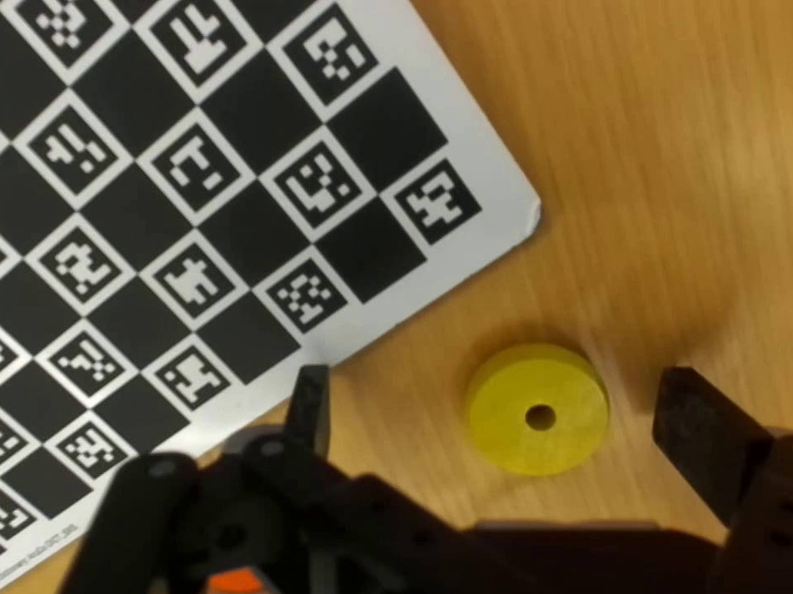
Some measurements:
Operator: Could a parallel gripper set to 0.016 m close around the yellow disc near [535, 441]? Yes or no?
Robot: No.
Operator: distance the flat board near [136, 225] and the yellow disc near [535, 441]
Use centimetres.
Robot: 11.3 cm.
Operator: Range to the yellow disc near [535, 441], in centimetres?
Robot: 15.9 cm.
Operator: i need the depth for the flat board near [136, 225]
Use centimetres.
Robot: 14.6 cm.
